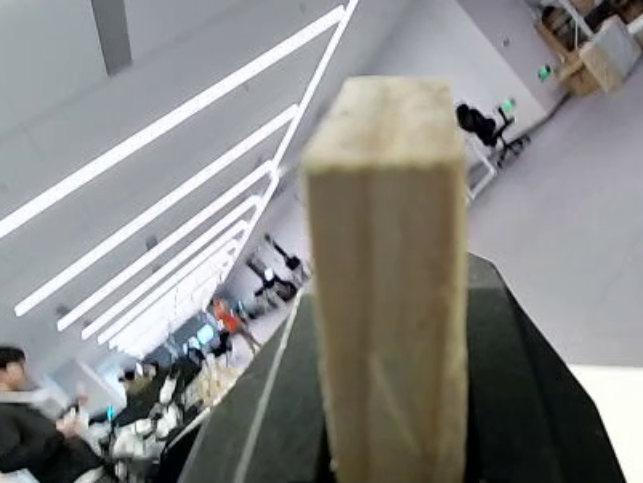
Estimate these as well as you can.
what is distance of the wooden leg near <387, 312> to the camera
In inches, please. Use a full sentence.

The z-distance from the camera to the wooden leg near <387, 312> is 2 in.

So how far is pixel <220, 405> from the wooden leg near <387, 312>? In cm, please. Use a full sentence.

The direct distance between pixel <220, 405> and the wooden leg near <387, 312> works out to 3 cm.

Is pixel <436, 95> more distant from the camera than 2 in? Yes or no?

Yes.

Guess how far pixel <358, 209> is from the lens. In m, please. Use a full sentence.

Pixel <358, 209> appears at a camera distance of 0.05 m.

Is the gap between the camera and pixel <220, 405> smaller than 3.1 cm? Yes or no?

No.

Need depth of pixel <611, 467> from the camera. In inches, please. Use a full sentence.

Measured from the camera, pixel <611, 467> is 2 in away.

